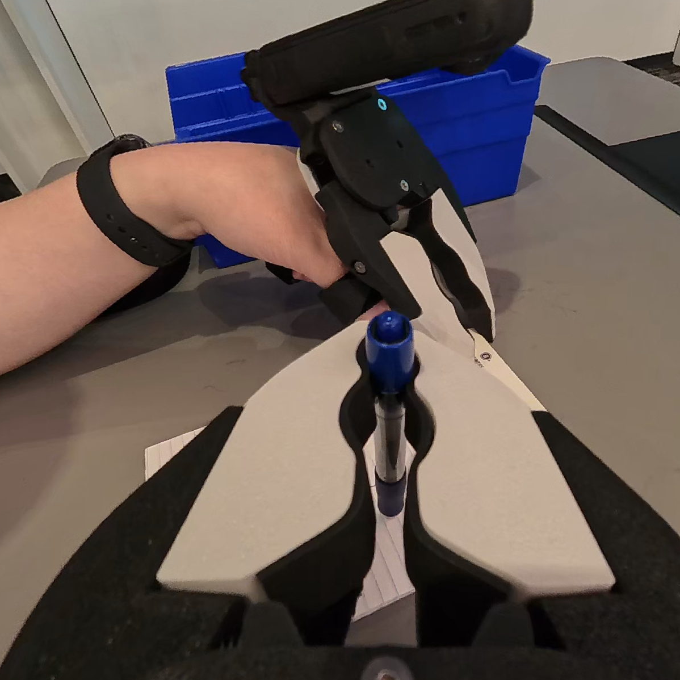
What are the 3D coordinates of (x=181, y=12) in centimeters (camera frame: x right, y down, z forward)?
(-72.0, -153.2, 236.9)

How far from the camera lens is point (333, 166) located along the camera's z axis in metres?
0.205

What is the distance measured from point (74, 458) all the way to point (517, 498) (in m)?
0.262

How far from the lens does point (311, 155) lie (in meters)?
0.210

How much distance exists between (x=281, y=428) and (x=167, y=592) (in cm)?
3.4

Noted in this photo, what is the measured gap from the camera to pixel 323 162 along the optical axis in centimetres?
21.9

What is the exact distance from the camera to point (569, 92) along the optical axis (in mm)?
555

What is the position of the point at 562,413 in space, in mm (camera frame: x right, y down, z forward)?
(118, 39, 226)

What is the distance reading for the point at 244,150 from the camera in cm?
25.0

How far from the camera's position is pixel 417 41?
0.170 m

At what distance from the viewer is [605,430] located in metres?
0.213

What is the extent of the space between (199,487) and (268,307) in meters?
0.263

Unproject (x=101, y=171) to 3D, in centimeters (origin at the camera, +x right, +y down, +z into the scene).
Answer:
(-11.9, -8.5, 25.6)

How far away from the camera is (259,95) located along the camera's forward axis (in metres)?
0.228

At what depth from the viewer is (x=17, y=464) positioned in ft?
0.884
